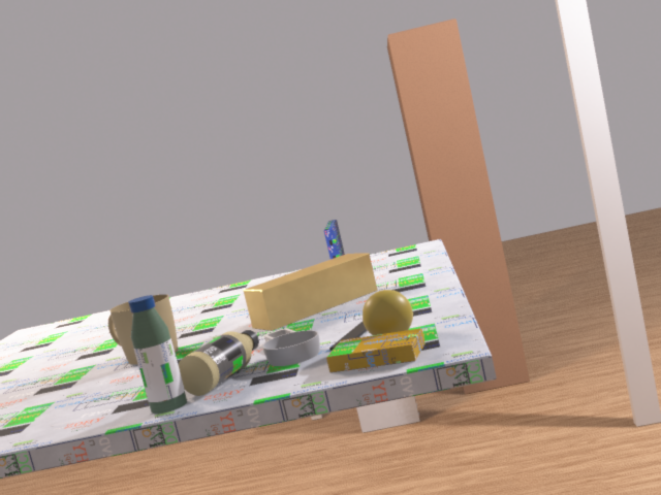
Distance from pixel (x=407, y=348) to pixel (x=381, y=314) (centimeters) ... 9
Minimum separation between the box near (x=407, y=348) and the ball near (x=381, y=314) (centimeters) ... 1
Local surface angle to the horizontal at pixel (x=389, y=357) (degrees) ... 90
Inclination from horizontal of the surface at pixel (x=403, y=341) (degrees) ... 1
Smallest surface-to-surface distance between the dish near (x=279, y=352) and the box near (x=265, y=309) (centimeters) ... 15
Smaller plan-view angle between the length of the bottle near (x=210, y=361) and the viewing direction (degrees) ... 27
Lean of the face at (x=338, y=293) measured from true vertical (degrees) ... 0
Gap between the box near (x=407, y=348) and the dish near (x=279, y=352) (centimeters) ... 4
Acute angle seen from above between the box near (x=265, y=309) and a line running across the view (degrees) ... 36
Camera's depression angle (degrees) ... 8
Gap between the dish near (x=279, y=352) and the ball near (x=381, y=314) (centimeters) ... 6
